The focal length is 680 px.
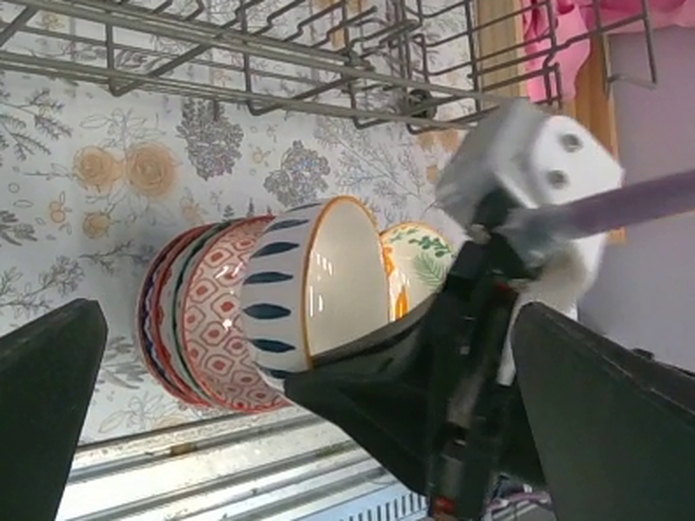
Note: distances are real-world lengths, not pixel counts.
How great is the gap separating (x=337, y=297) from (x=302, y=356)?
89mm

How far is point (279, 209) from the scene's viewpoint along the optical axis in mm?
561

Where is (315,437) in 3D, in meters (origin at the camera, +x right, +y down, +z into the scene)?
(-0.027, 0.146, 0.572)

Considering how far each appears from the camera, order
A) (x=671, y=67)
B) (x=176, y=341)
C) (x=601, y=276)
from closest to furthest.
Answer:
(x=176, y=341) → (x=671, y=67) → (x=601, y=276)

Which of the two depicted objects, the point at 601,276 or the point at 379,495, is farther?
the point at 601,276

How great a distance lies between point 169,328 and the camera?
1.261 feet

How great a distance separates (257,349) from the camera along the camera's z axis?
1.064ft

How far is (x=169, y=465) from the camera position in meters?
0.478

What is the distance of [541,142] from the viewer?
196mm

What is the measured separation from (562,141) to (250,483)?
15.86 inches

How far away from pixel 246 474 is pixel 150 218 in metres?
0.207

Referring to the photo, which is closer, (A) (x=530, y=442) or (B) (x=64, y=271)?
(A) (x=530, y=442)

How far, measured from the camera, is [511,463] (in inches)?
9.41

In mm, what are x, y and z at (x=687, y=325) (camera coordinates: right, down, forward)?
(433, 82, 889)

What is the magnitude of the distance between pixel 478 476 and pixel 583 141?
4.67 inches

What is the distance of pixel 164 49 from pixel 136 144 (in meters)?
0.078

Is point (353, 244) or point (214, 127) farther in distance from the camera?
point (214, 127)

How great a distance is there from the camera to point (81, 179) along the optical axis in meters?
0.444

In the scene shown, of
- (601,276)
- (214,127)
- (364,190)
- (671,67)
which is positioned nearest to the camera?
(214,127)

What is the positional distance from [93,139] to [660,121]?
0.731 meters

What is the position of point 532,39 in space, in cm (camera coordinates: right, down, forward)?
(21.5, -25.7, 78.4)

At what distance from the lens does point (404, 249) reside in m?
0.513

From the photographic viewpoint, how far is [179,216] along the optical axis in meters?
0.495
